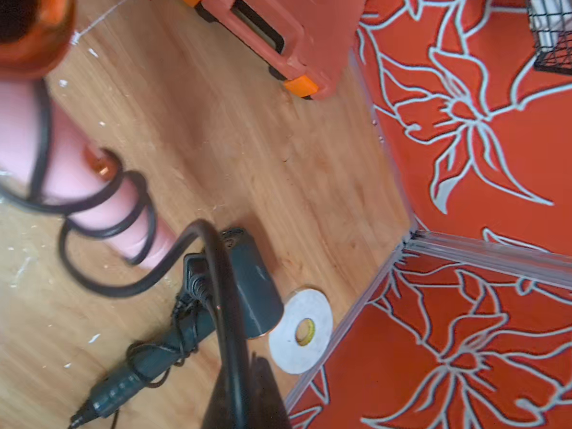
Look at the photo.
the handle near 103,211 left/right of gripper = left
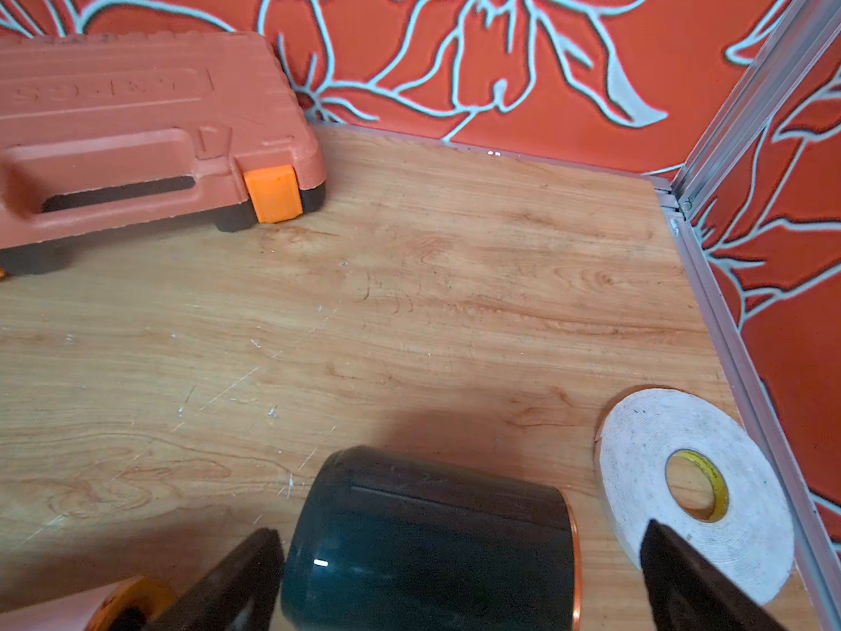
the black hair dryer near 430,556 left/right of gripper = left
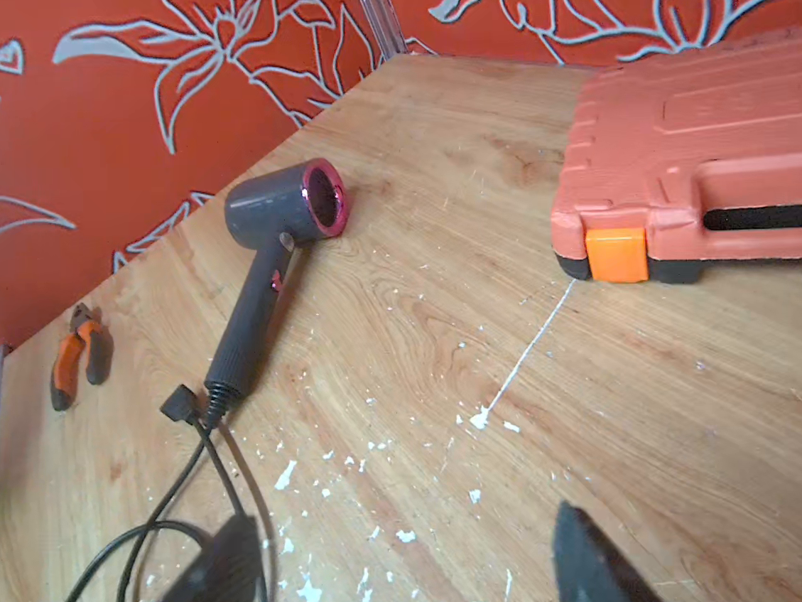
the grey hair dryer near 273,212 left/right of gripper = left
